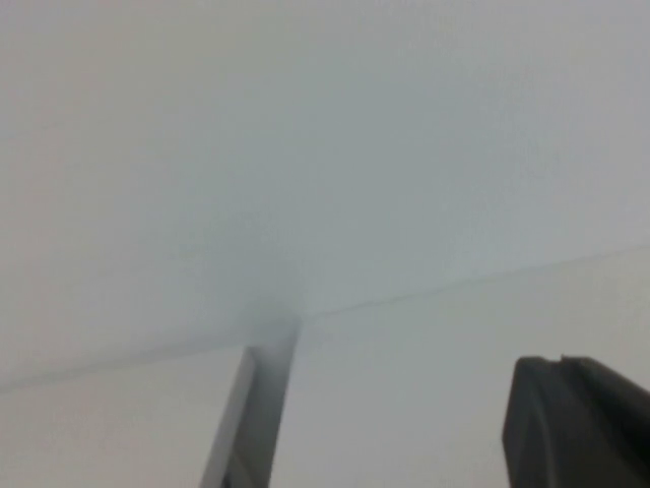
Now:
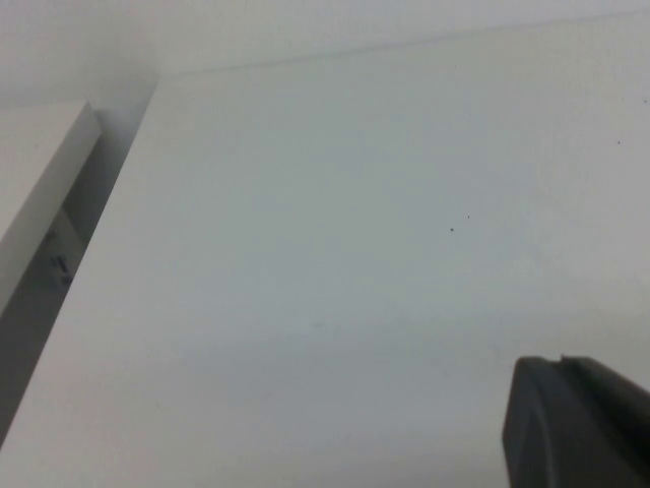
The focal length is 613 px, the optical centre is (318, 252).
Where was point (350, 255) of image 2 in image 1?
out of view
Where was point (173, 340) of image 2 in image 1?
out of view
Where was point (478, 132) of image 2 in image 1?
hidden
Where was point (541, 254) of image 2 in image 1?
out of view
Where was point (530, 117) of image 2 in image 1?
hidden
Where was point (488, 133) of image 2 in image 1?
hidden
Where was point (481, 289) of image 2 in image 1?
out of view
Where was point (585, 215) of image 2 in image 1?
out of view
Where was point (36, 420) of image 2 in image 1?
out of view
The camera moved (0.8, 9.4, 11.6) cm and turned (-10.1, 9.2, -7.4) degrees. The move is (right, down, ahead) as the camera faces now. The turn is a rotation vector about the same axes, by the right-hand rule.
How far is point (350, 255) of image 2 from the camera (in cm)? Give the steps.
Same point in image 1: out of view, so can't triangulate
Depth ≈ 30.7 cm
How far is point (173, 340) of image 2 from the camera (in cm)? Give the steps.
Same point in image 1: out of view, so can't triangulate
Depth ≈ 27.8 cm
